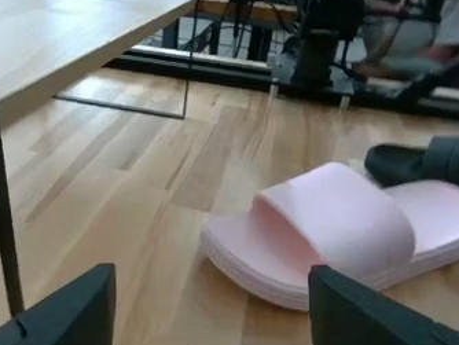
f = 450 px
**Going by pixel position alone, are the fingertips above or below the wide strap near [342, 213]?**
below

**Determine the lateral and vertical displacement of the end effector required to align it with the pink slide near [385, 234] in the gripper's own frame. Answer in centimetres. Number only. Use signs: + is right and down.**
[12.7, 6.1]

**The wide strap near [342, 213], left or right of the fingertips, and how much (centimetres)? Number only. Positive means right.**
10.1

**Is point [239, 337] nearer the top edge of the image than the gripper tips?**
no

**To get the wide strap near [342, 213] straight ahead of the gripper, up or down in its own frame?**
down

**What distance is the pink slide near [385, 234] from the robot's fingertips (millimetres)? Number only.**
227

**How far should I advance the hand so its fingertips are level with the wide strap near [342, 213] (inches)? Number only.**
7.4

